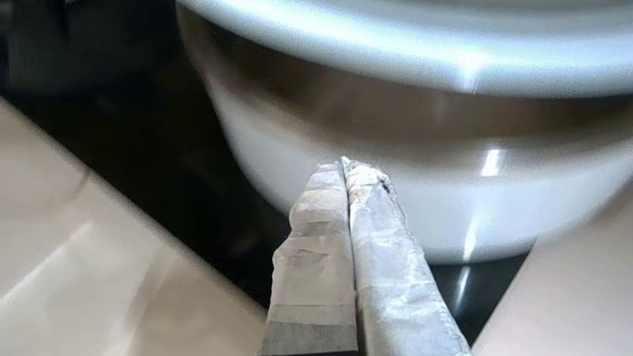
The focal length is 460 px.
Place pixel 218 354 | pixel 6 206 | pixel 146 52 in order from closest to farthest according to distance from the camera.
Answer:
pixel 218 354 < pixel 6 206 < pixel 146 52

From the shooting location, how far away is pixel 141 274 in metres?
0.292

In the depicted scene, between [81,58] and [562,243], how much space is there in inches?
17.44

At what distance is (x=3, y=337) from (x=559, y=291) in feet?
1.124

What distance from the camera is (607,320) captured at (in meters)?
0.261

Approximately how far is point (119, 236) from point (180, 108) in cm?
12.6

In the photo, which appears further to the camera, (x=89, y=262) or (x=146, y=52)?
(x=146, y=52)

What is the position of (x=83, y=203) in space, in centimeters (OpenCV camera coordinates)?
(-17.1, 1.9, 32.9)

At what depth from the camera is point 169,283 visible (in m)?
0.288

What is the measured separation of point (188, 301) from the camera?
0.915 ft

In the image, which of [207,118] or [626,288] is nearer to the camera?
[626,288]

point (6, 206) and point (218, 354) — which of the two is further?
point (6, 206)

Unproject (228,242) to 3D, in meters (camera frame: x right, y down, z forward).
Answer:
(-0.060, 0.043, 0.305)

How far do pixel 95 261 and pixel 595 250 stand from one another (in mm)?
327

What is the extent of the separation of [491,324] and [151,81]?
0.340 m

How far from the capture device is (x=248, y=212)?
1.044 feet

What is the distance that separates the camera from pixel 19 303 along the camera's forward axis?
286 millimetres

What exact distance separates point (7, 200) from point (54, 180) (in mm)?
37

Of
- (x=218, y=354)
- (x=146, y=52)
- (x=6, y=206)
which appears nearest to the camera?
(x=218, y=354)

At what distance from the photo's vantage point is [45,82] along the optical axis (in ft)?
1.374

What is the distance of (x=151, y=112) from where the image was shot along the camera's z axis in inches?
15.18

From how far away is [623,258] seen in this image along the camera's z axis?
0.286 m

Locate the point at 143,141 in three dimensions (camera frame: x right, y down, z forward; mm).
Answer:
(-140, -29, 366)
